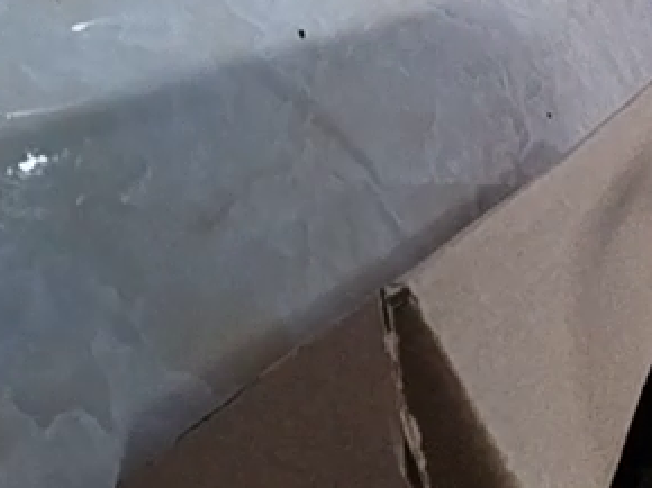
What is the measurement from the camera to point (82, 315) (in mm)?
162

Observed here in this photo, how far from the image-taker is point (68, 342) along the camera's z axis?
15.8 cm

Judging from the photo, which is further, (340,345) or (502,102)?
(502,102)

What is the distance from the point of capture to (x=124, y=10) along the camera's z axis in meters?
0.19

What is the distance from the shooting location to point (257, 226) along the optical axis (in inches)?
8.09

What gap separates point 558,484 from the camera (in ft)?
0.36

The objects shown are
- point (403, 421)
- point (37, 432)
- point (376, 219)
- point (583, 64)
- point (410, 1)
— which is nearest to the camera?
point (403, 421)

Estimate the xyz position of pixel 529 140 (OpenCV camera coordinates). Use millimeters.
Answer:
(89, -44, 337)

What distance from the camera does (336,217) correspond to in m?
0.23

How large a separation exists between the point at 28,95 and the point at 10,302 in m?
0.05

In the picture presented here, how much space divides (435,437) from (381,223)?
0.470 ft

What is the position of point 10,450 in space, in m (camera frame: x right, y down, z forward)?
(-0.060, 0.041, 0.142)

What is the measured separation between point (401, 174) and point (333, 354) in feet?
0.50

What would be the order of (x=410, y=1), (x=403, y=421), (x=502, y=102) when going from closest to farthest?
(x=403, y=421), (x=410, y=1), (x=502, y=102)

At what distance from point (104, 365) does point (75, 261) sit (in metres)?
0.02

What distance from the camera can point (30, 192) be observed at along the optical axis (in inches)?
6.30

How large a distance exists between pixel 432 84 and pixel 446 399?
0.20 meters

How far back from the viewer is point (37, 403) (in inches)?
5.87

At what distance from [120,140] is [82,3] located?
3.7cm

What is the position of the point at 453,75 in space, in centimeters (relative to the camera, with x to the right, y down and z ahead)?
(5.0, -6.5, 30.3)

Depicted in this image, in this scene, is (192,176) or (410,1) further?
(410,1)

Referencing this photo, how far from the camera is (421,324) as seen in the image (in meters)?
0.10

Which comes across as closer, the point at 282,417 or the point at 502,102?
the point at 282,417
